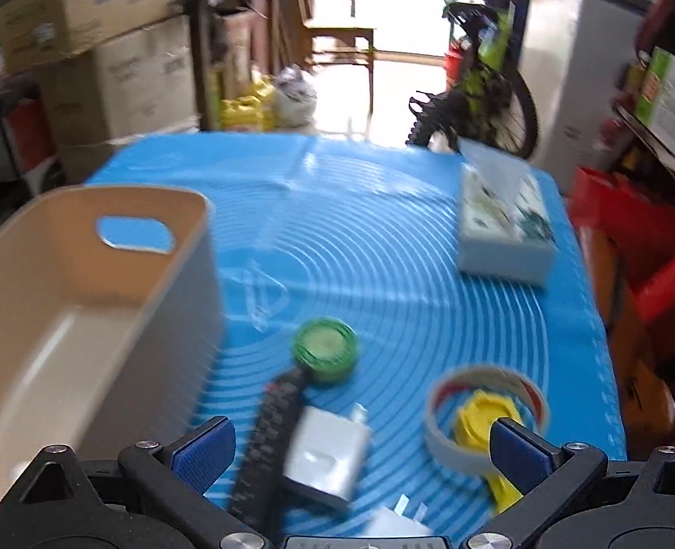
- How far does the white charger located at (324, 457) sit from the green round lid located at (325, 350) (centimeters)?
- About 8.7 centimeters.
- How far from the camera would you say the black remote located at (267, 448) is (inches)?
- About 8.7 inches.
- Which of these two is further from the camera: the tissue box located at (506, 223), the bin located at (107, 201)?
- The tissue box.
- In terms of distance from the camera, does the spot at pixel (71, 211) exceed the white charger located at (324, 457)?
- Yep.
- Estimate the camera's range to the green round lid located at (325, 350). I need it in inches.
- About 11.7 inches.
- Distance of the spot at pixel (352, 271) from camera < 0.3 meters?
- Nope.
